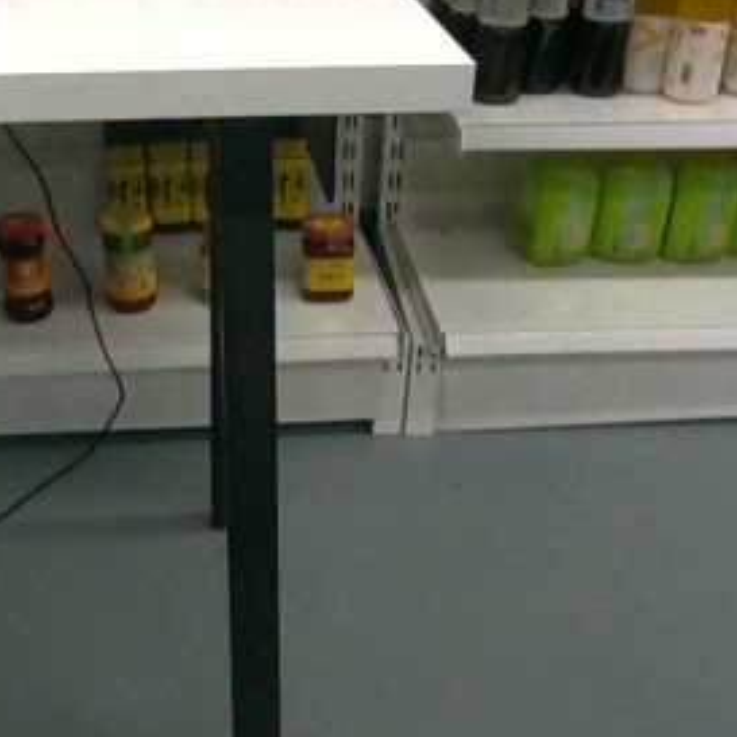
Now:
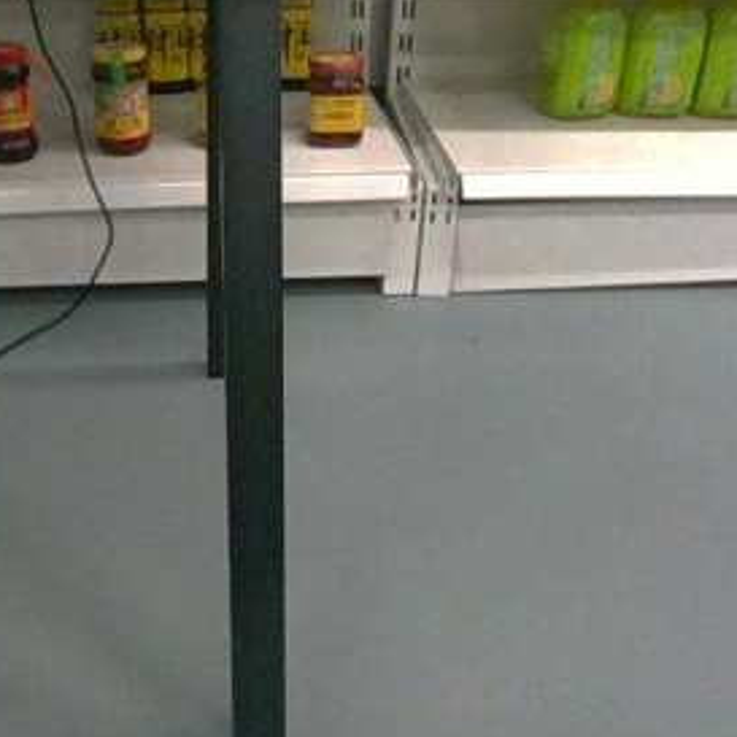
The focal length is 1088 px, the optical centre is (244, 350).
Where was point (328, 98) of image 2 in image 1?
[320, 261]
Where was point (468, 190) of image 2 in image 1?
[451, 348]
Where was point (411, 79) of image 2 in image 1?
[400, 215]
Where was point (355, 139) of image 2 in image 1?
[346, 296]
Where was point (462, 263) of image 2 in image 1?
[447, 405]
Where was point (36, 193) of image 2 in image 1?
[51, 355]
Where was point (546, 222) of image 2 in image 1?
[524, 372]
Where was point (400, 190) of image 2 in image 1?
[388, 349]
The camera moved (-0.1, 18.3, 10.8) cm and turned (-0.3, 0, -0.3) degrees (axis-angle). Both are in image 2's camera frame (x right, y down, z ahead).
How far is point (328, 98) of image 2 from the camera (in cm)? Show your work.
In image 1: (320, 261)
Lens distortion: small
With the camera's turn undone = (320, 261) rotated by (0.3, 0, 0.3) degrees = (321, 256)
Disparity in y = 256 − 98 = 158 px
Pixels from centre = 256 − 350 = -94 px
Depth = (focal length × move down − pixels from centre × move ahead) ÷ disparity = (1088 × 18.3 − (-94) × 10.8) ÷ 158 = (19910.4 − (-1015.2)) ÷ 158 = 20925.6 ÷ 158 = 132.4 cm
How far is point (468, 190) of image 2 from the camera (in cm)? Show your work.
In image 1: (451, 348)
Lens distortion: small
With the camera's turn undone = (451, 348) rotated by (0.3, 0, 0.3) degrees = (451, 343)
Disparity in y = 343 − 190 = 153 px
Pixels from centre = 343 − 350 = -7 px
Depth = (focal length × move down − pixels from centre × move ahead) ÷ disparity = (1088 × 18.3 − (-7) × 10.8) ÷ 153 = (19910.4 − (-75.6)) ÷ 153 = 19986 ÷ 153 = 130.6 cm
